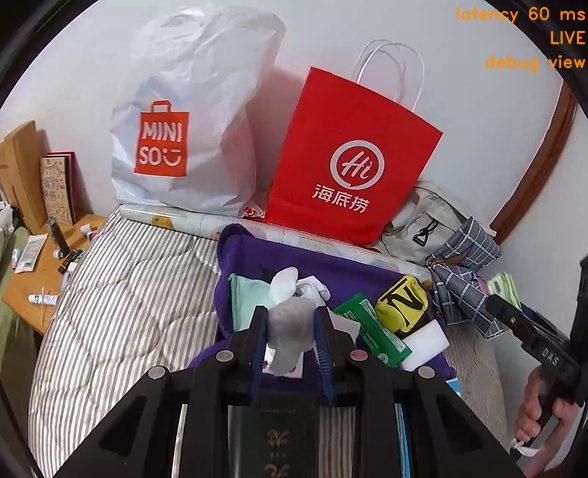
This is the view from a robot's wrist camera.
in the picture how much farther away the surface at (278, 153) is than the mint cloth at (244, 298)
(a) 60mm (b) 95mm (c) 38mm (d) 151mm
d

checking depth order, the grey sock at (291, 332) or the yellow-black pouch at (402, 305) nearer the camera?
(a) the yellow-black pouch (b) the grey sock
b

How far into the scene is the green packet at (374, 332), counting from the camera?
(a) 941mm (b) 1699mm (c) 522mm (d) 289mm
d

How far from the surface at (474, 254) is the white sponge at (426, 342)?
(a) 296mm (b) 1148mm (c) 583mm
a

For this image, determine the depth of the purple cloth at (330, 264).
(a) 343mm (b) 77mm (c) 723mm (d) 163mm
a

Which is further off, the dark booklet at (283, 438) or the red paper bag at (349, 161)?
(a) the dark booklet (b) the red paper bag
b

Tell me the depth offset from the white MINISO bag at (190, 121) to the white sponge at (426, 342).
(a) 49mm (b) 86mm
a

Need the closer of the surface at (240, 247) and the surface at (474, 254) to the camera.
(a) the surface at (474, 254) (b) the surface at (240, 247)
b

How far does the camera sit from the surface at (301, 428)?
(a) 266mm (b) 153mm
b

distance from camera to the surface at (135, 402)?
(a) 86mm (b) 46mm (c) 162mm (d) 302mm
b

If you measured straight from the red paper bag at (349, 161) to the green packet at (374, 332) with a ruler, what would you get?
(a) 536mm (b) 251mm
b

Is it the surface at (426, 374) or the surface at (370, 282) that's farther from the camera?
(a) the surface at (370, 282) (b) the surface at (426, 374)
a

